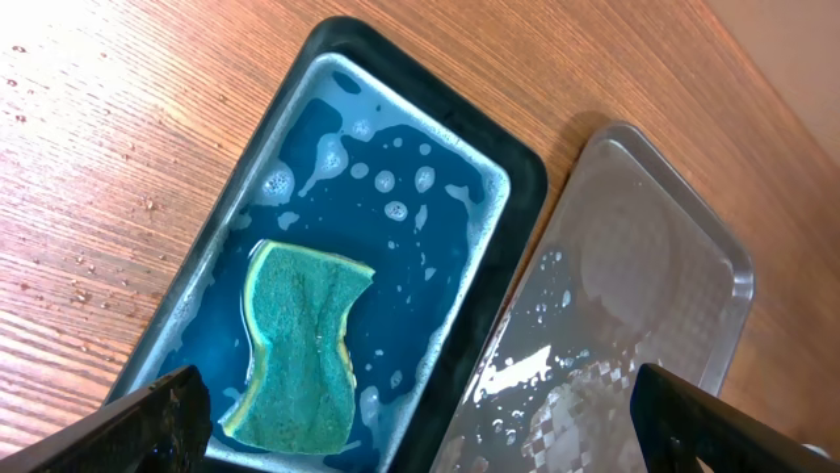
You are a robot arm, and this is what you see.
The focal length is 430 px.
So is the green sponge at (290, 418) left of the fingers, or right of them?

left

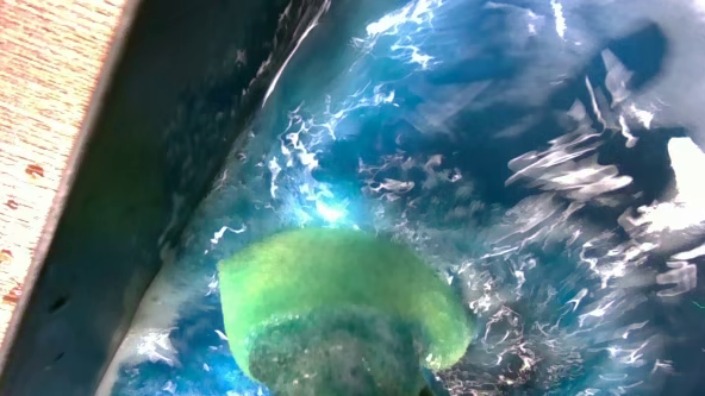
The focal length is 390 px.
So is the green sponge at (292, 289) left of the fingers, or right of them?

left

